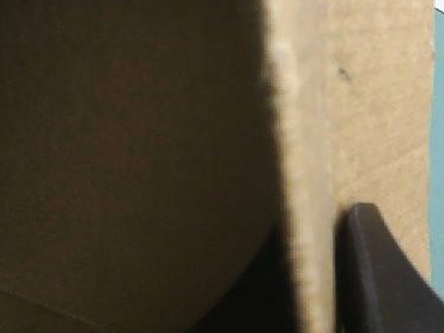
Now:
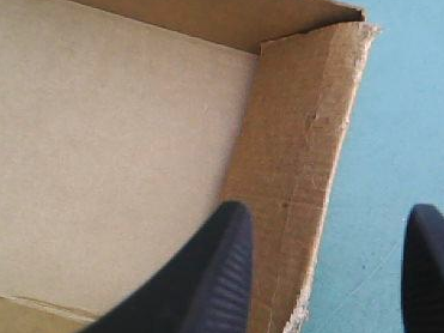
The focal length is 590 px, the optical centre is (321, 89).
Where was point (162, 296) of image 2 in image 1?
on the gripper
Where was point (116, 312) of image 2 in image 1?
on the gripper
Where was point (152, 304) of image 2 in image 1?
on the gripper
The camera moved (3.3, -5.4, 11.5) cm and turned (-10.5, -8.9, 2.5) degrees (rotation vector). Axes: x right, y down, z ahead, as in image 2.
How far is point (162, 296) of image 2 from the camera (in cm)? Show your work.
Match in image 1: it moves with the camera, so can't triangulate
Depth ≈ 8.3 cm
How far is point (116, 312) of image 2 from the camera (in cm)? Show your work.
Match in image 1: it moves with the camera, so can't triangulate
Depth ≈ 7.9 cm
